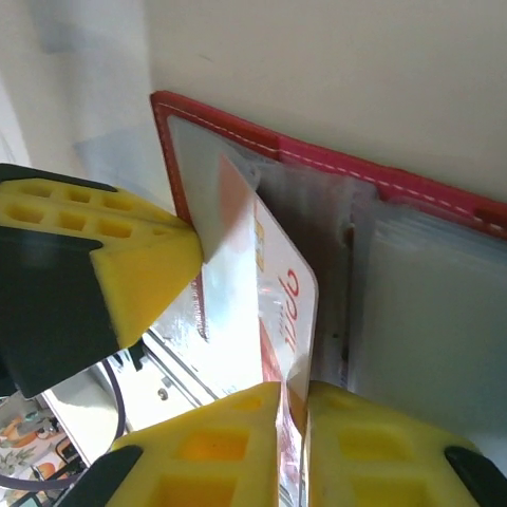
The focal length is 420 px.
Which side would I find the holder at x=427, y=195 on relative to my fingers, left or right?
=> To bring the tool in line with the holder at x=427, y=195, nudge it right.
